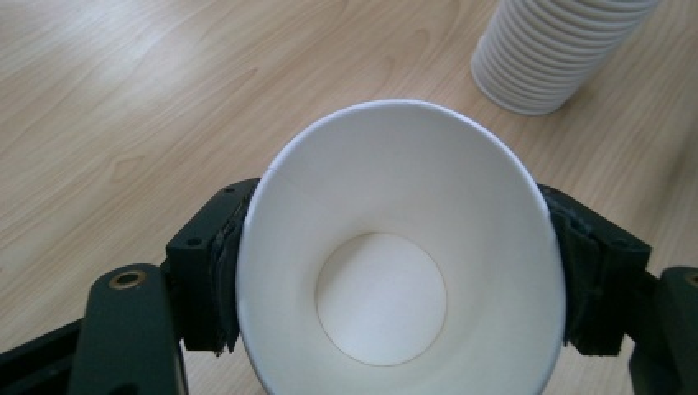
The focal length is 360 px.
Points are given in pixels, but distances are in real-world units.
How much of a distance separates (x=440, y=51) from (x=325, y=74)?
89 millimetres

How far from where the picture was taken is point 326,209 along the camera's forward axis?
0.11 metres

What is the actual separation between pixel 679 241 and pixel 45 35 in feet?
1.39

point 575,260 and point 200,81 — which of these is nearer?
point 575,260

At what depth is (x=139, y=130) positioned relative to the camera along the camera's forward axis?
0.21 metres

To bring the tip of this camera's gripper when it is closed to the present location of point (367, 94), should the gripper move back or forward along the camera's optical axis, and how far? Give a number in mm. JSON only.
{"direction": "forward", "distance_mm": 126}

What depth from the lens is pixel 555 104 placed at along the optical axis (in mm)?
235

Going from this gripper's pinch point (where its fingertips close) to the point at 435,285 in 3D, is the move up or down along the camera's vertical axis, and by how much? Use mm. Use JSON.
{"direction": "down", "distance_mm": 24}

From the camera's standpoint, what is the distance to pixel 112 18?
0.25 meters

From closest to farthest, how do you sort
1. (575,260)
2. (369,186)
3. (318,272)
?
(575,260), (369,186), (318,272)

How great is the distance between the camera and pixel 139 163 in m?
0.20

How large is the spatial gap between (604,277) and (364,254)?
7.9 cm

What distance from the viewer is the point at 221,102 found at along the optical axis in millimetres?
225

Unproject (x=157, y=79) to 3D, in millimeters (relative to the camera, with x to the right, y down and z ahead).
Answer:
(-123, -76, 229)

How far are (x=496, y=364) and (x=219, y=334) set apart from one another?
0.06 m

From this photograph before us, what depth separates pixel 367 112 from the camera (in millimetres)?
86

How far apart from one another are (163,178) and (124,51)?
0.11 metres

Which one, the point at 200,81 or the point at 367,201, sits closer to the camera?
the point at 367,201

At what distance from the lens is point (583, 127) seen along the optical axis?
0.793ft

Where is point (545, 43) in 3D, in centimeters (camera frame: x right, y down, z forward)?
(11.0, -8.5, 19.6)

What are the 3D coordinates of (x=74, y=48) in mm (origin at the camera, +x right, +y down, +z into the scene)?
(-181, -99, 235)

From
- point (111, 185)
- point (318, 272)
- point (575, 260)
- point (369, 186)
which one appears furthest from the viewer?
point (111, 185)

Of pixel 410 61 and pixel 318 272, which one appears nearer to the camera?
pixel 318 272

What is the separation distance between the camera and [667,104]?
0.26 metres

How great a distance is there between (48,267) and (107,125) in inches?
3.38

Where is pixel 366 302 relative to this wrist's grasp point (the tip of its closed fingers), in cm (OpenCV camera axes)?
(-0.4, 3.0, 1.2)

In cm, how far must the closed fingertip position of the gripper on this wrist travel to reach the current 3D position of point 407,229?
1.9
